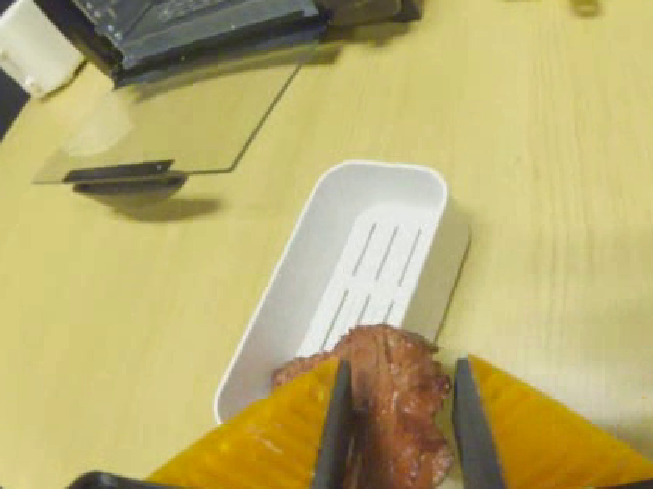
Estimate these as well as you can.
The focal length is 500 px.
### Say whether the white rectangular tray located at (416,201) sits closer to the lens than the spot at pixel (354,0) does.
Yes

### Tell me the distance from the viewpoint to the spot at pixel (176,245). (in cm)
34.2 cm

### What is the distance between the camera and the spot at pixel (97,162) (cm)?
47.6 cm

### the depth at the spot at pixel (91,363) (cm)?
32.0 cm

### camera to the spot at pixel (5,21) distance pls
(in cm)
55.4 cm

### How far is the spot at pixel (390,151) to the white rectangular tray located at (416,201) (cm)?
6.6 cm

